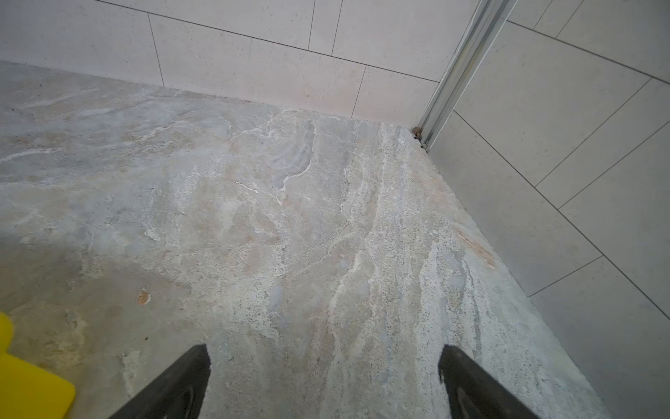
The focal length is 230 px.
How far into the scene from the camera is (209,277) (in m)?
0.185

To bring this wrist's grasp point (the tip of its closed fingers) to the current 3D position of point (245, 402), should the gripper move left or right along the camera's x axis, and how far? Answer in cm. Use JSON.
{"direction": "left", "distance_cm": 4.6}

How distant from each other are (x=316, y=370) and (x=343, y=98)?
0.397 metres

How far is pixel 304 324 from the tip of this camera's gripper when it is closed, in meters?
0.085

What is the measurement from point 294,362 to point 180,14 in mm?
420

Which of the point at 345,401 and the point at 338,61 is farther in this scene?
the point at 338,61

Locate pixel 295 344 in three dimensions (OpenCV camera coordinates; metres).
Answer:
(-0.021, 0.080, 0.165)

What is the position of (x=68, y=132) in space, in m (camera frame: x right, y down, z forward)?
(-0.290, -0.096, 0.266)

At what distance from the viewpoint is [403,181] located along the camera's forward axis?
0.331 metres

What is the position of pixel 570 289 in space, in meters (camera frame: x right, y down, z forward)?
(0.265, 0.067, 0.253)

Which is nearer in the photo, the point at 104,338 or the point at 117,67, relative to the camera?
the point at 104,338

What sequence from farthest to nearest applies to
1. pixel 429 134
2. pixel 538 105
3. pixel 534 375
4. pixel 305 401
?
pixel 429 134
pixel 538 105
pixel 534 375
pixel 305 401

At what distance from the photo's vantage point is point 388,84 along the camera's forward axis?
0.416 m

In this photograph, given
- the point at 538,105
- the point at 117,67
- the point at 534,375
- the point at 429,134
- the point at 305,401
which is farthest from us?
the point at 429,134

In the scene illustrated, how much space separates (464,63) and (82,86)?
0.585 meters

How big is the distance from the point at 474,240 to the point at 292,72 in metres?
0.352

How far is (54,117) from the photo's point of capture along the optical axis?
27.8 cm

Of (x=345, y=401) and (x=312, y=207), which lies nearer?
(x=345, y=401)

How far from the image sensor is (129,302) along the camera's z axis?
0.534ft

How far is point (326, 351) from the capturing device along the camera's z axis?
16.6 centimetres

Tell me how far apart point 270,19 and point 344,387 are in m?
0.420

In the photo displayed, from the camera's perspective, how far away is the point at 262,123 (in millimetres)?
362

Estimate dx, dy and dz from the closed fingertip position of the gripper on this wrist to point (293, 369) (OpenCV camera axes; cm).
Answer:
(-1.9, 4.1, 6.1)

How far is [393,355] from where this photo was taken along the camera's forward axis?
0.174m

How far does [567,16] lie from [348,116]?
0.292 m

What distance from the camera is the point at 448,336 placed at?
0.192 meters

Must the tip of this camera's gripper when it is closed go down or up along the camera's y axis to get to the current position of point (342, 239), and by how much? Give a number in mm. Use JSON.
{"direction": "up", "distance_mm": 34}
